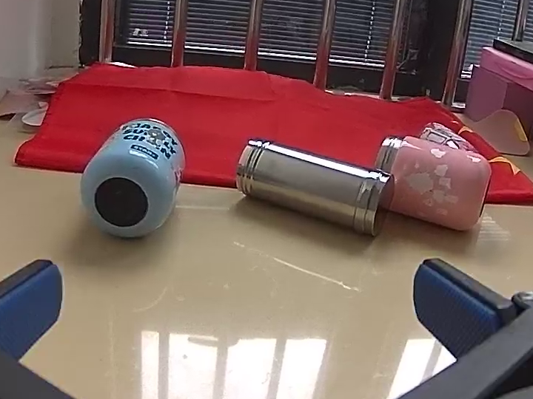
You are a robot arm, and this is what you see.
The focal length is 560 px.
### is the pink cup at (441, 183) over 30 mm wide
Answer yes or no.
yes

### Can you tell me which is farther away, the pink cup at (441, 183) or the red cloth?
The red cloth, it's more distant.

